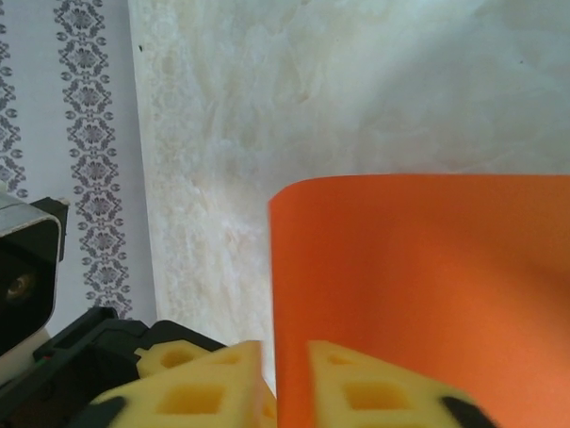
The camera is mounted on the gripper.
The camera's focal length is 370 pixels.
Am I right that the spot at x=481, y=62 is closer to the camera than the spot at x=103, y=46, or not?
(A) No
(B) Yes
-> (B)
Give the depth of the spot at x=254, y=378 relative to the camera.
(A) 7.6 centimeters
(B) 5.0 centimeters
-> (A)
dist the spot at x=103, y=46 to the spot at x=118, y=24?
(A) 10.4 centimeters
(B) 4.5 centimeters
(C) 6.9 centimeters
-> (B)
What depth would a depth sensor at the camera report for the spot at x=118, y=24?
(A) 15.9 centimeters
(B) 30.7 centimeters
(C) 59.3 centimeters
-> (C)
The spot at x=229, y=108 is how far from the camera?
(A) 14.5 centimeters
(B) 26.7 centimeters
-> (B)
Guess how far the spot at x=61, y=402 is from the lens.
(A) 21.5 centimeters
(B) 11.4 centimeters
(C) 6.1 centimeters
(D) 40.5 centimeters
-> (B)
